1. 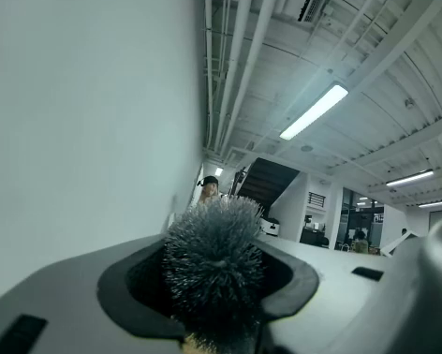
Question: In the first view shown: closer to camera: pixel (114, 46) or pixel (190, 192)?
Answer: pixel (114, 46)

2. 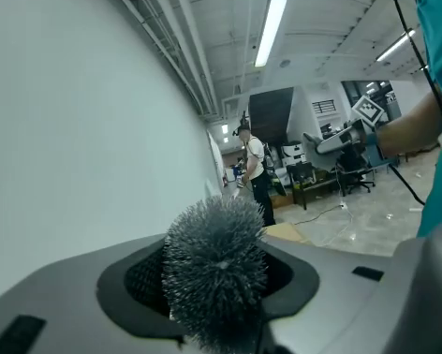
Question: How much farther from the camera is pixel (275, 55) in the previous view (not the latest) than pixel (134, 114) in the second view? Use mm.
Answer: 480 mm

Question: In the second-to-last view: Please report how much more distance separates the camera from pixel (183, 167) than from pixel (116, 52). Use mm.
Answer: 1642 mm

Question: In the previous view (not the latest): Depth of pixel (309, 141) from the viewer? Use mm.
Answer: 2388 mm

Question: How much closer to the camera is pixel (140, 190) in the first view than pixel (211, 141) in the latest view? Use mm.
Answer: 3162 mm

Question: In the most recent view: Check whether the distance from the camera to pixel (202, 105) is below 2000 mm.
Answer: no

